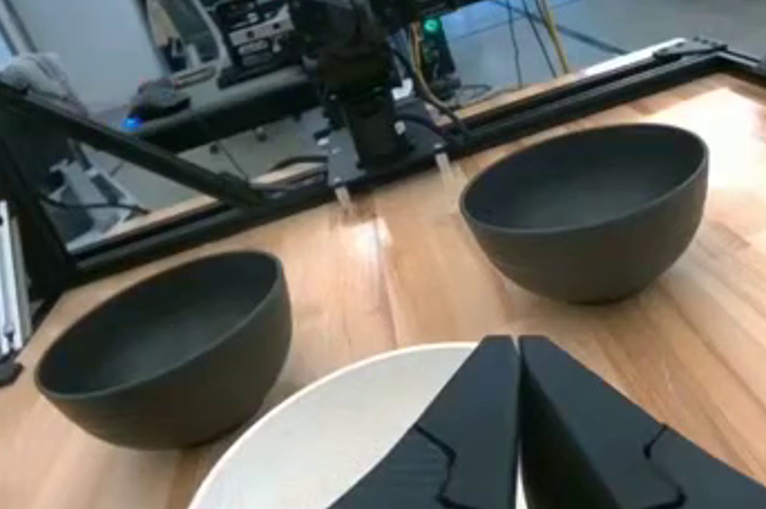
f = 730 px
Input: With pixel x increasing to the right, is the dark bowl at <135, 360>'s x-coordinate minus the image centre's x positive or negative?
Output: negative
Input: If the camera pans steadily, which direction, right or left, keeps the dark bowl at <135, 360> in view the longest?
Output: left
